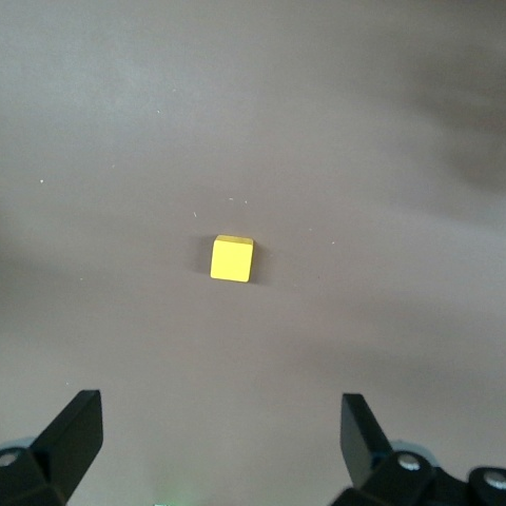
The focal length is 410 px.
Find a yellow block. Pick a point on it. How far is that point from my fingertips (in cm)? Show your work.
Where the fingertips would meet: at (225, 403), depth ≈ 16.4 cm
Yellow block: at (232, 252), depth ≈ 52.4 cm
Ahead = object depth − fingertip depth = 52.4 − 16.4 = 36.0 cm
Right of the fingertips ≈ -1.5 cm
Down from the fingertips ≈ -6.3 cm
Straight-line distance = √(ahead² + right² + down²) = √(36.0² + (-1.5)² + (-6.3)²) = 36.6 cm
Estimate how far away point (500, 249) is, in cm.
54.8
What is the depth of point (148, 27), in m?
0.518
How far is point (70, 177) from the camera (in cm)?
56.3
